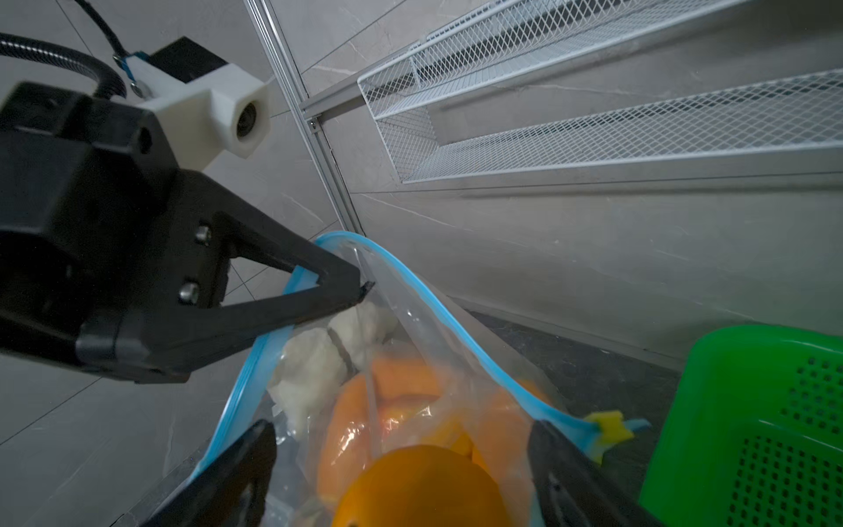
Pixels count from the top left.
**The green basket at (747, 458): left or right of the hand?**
Right.

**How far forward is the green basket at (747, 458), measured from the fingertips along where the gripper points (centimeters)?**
11.3 centimeters.

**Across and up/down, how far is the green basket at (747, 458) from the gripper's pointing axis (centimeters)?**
32.2 centimeters to the right and 18.9 centimeters down.

